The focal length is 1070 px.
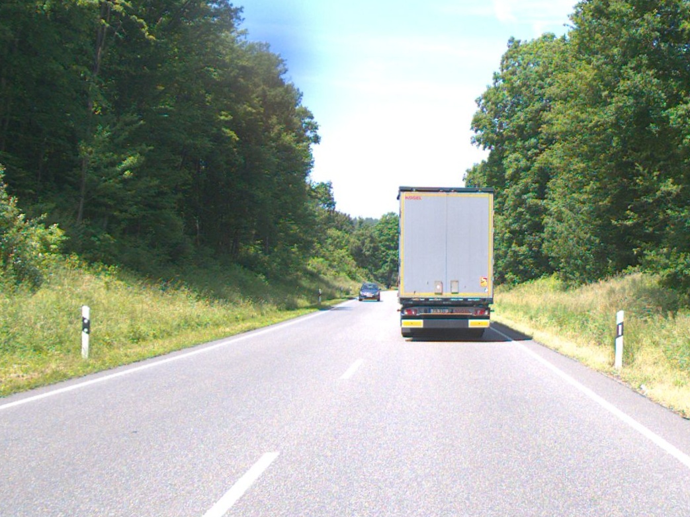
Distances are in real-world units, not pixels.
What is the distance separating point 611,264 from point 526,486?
44456 mm

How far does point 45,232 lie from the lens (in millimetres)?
38774

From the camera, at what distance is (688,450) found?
972cm

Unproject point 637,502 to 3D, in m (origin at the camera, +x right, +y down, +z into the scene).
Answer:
(2.08, 1.66, 7.42)

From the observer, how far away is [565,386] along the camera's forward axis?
15937mm

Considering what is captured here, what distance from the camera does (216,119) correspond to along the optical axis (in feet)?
231

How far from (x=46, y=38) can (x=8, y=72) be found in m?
3.78

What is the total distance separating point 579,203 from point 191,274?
2362 centimetres

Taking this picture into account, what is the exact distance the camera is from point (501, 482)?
8.15 m

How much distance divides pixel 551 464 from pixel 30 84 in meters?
44.8

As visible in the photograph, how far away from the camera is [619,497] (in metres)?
7.56

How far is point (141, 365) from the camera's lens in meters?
20.3

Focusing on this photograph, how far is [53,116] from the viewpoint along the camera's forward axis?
50908 millimetres

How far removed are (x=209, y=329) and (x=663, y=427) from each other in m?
23.2

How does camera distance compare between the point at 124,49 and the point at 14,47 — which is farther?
the point at 124,49

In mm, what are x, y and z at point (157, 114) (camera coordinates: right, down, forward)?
(-10102, -7415, 59676)

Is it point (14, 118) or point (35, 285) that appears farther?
point (14, 118)

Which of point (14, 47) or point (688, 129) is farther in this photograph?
point (14, 47)

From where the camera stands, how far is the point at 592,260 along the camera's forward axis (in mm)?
50628

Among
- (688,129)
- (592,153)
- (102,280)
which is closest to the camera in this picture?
(688,129)

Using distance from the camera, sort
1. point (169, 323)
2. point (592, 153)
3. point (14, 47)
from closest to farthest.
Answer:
point (169, 323) < point (14, 47) < point (592, 153)

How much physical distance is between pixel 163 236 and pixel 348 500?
54050mm

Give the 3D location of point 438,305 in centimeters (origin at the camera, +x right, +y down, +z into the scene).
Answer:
(271, 132, 3105)
